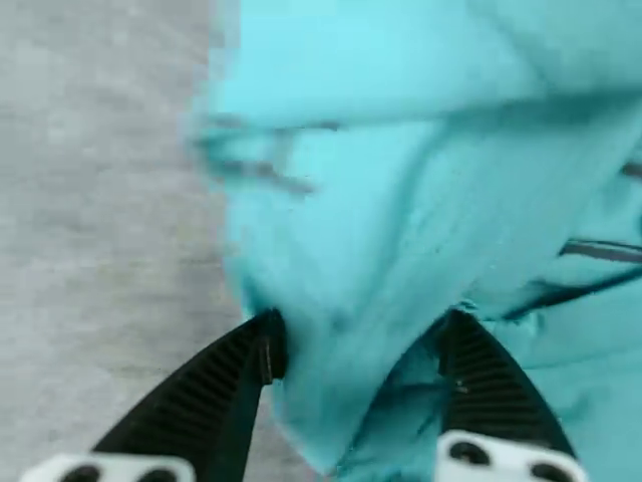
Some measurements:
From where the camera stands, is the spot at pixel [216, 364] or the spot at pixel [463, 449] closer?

The spot at pixel [463, 449]

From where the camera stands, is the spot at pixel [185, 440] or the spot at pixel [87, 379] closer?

The spot at pixel [185, 440]

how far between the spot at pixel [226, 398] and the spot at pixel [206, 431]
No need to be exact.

Roughly 1 cm

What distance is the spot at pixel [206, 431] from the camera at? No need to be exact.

Roughly 8 cm

